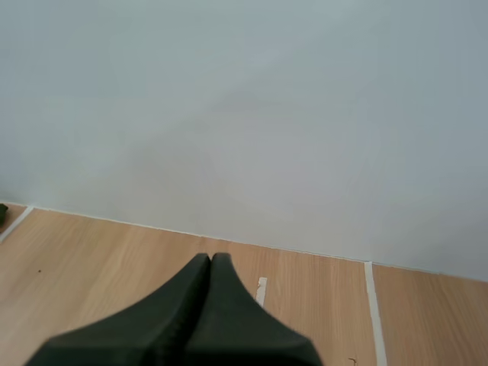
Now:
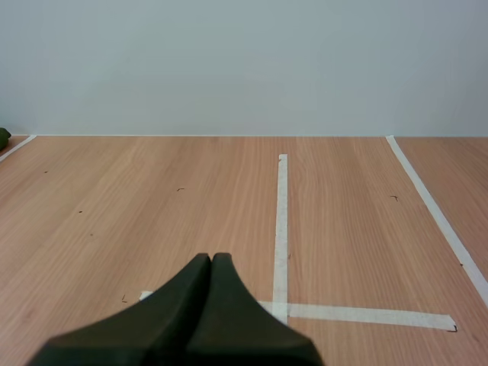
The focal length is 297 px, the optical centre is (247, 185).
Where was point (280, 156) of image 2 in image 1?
[260, 280]
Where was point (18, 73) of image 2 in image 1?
[16, 163]
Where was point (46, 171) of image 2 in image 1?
[40, 270]
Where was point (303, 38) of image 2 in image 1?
[292, 186]
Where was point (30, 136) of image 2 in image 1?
[28, 208]
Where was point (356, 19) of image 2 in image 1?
[346, 182]
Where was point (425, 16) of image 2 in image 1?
[412, 191]
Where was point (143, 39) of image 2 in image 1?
[137, 161]
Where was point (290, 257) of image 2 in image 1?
out of view
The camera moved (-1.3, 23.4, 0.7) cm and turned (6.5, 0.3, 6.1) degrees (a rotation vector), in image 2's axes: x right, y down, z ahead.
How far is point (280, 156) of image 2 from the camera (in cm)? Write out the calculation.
In image 1: (260, 280)
Lens distortion: small
With the camera's turn undone = (260, 280) rotated by (-6.5, -0.3, -6.1) degrees = (271, 317)
Disparity in y = 317 - 156 = 161 px
Pixels from centre = 317 - 185 = 132 px
Depth = (focal length * move down - pixels from centre * move ahead) / disparity = (297 * 23.4 - 132 * 0.7) / 161 = (6949.8 - 92.4) / 161 = 6857.4 / 161 = 42.6 cm
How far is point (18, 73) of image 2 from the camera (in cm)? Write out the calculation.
In image 1: (16, 163)
Lens distortion: small
With the camera's turn undone = (16, 163) rotated by (-6.5, -0.3, -6.1) degrees = (14, 222)
Disparity in y = 222 - 73 = 149 px
Pixels from centre = 222 - 185 = 37 px
Depth = (focal length * move down - pixels from centre * move ahead) / disparity = (297 * 23.4 - 37 * 0.7) / 149 = (6949.8 - 25.9) / 149 = 6923.9 / 149 = 46.5 cm
